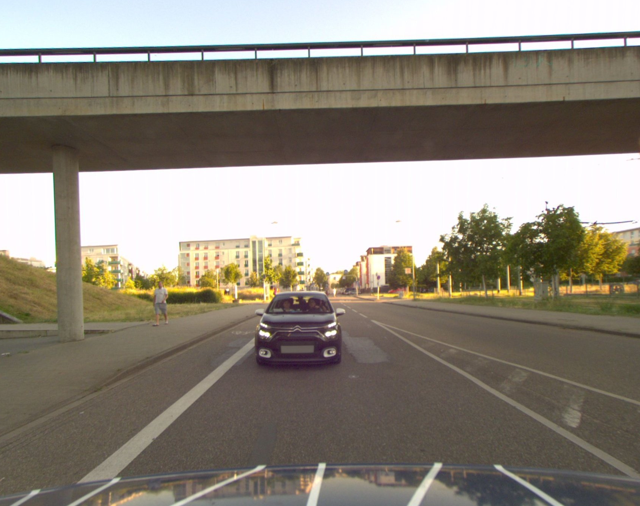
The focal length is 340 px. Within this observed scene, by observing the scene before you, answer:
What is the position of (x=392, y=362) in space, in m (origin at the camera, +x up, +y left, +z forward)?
(-2.42, -1.61, 7.31)

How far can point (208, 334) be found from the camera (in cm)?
1105

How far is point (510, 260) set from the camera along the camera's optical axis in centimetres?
2162

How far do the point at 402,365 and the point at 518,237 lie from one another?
17.0 meters

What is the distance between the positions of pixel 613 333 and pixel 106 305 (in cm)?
2746

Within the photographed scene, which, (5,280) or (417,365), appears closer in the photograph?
(417,365)

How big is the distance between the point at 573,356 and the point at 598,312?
1060 centimetres

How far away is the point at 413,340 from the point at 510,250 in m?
14.1

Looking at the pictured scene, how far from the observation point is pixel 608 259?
44.5m

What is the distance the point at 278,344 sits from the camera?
5.97 metres

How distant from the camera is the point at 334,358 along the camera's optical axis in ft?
20.8

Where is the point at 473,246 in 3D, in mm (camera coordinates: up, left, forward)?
(356, -12327, 27637)

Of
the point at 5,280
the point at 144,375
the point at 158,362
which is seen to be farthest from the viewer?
the point at 5,280

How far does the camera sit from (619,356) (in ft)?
24.4

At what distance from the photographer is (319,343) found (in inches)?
237

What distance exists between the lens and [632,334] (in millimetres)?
10133

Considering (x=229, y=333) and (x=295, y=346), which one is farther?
(x=229, y=333)

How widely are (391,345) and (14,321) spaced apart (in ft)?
51.8

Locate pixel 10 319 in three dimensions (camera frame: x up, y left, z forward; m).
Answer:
(-2.88, 13.16, 14.50)

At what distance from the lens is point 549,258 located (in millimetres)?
19620

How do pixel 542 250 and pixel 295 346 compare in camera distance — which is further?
pixel 542 250

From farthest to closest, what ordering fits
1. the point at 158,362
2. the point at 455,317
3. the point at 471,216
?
the point at 471,216 > the point at 455,317 > the point at 158,362

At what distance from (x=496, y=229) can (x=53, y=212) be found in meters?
26.0
